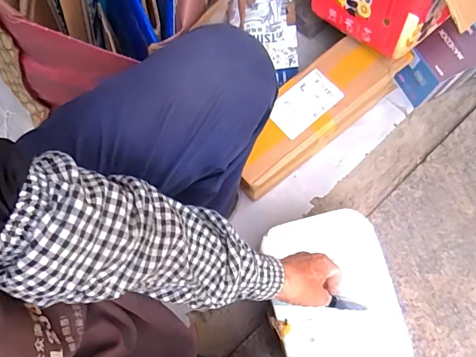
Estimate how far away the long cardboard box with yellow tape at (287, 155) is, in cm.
73.2
